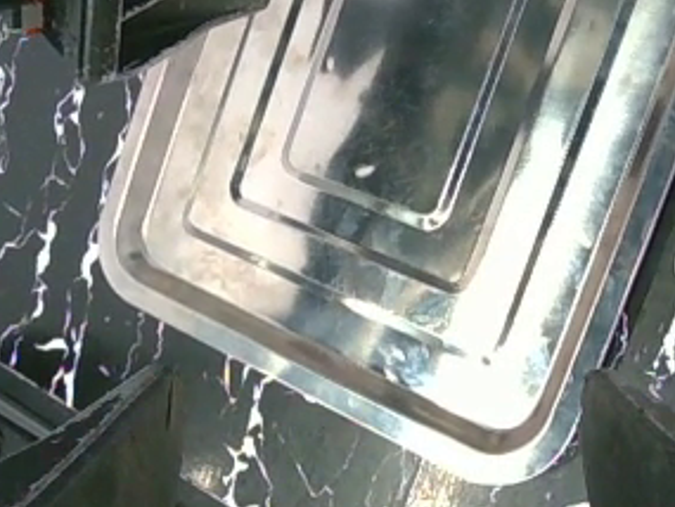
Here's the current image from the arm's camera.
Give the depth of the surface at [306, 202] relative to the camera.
The depth of the surface at [306, 202] is 42.4 cm.

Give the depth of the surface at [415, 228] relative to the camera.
The depth of the surface at [415, 228] is 39.5 cm.

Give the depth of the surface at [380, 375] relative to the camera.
The depth of the surface at [380, 375] is 39.7 cm.

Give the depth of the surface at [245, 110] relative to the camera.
The depth of the surface at [245, 110] is 44.5 cm.

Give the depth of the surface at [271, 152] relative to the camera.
The depth of the surface at [271, 152] is 43.6 cm.

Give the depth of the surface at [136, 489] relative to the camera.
The depth of the surface at [136, 489] is 12.1 cm.

